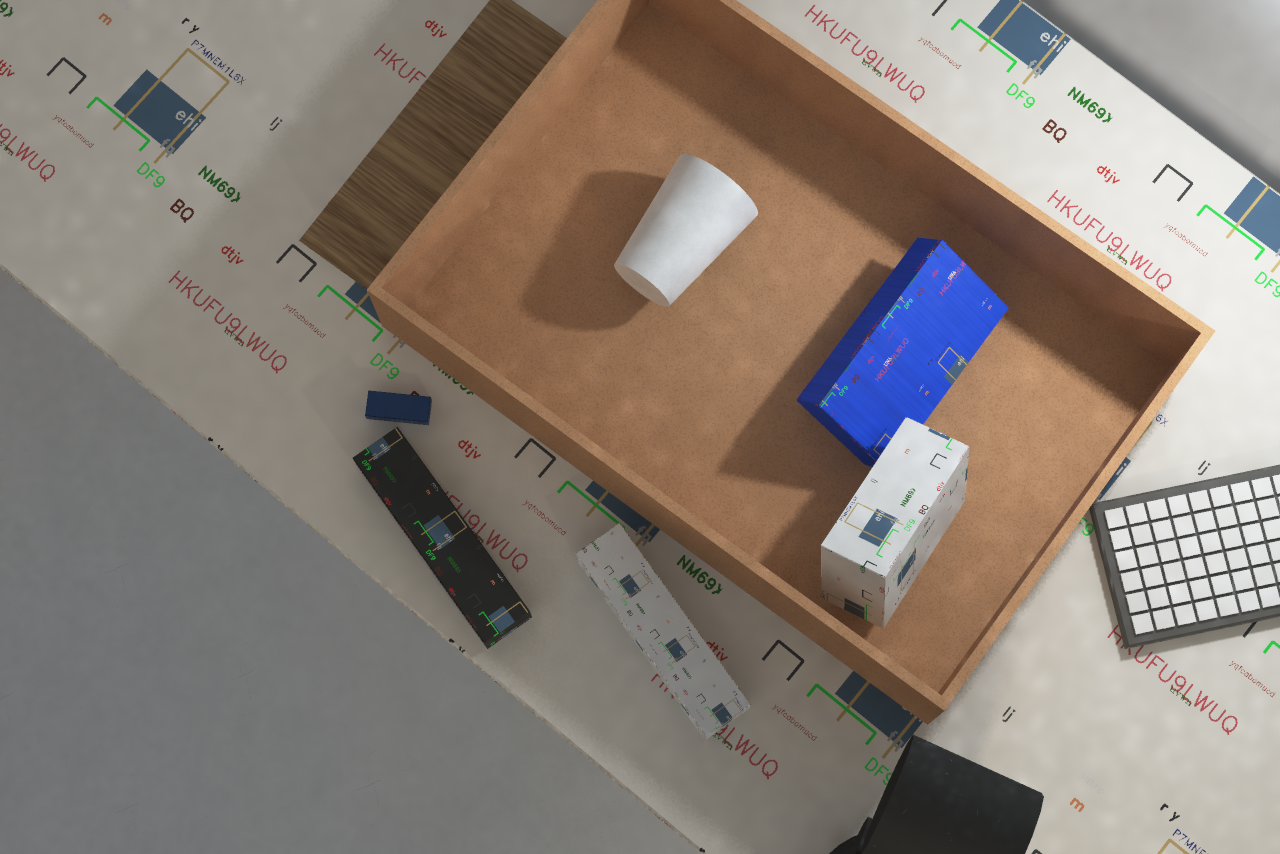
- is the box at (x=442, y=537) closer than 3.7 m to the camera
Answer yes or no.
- yes
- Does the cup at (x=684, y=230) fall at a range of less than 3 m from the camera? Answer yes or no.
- yes
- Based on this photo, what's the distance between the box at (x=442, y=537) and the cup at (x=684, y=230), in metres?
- 0.34 m
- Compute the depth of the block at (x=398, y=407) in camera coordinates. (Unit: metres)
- 2.10 m
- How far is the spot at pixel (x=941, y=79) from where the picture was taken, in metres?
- 2.18 m
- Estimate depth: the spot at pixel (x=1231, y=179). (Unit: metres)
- 2.16 m
